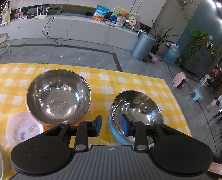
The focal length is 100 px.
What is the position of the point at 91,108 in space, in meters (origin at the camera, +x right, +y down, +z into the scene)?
(-0.049, 0.038, 0.249)

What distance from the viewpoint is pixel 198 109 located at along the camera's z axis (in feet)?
4.077

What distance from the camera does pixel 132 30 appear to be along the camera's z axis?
1334mm

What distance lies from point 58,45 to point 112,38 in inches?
29.41

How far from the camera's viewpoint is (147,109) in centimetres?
23.0

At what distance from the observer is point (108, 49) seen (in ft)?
4.357

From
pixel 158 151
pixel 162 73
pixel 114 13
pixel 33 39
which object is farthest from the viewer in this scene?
pixel 162 73

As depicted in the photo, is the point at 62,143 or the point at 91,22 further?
the point at 91,22

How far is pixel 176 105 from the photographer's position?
384 mm

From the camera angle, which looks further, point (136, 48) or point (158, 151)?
point (136, 48)

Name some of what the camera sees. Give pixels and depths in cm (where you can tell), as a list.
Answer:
- blue-sided steel bowl (137,109)
- pink dish (23,126)
- orange-sided steel bowl (59,97): 19.3 cm

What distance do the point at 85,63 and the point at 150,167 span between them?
1036 millimetres

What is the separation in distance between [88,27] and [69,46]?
355 mm

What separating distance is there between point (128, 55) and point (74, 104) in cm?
134.9

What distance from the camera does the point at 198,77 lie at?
90.63 inches

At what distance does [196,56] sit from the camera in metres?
1.648

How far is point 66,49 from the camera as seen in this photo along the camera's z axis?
103.3 centimetres

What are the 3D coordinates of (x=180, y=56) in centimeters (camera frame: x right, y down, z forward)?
(168.6, -86.5, 200.1)
